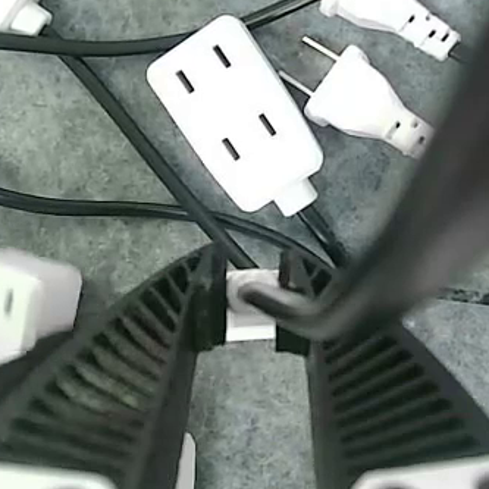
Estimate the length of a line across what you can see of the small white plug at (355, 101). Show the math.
Real size ≈ 2.0 cm
Opposite edges: (329, 126), (384, 76)
Size in pixels = √((384 - 329)² + (126 - 76)²) = 74 px
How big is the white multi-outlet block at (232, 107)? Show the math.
Real size ≈ 5.7 cm
Opposite edges: (187, 40), (300, 209)
Size in pixels = √((300 - 187)² + (209 - 40)²) = 203 px
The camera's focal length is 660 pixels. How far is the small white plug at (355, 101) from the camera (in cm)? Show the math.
Depth = focal length · real size / size in pixels = 660 · 2.0 / 74 = 17.8 cm
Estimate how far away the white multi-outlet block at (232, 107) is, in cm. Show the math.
Depth = focal length · real size / size in pixels = 660 · 5.7 / 203 = 18.5 cm
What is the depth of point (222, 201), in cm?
20.0
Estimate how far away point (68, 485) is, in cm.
7.3
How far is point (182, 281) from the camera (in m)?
0.117
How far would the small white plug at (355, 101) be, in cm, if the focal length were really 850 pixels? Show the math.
Depth = focal length · real size / size in pixels = 850 · 2.0 / 74 = 23.0 cm
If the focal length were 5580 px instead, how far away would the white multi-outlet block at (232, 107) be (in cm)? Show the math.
Depth = focal length · real size / size in pixels = 5580 · 5.7 / 203 = 156.7 cm
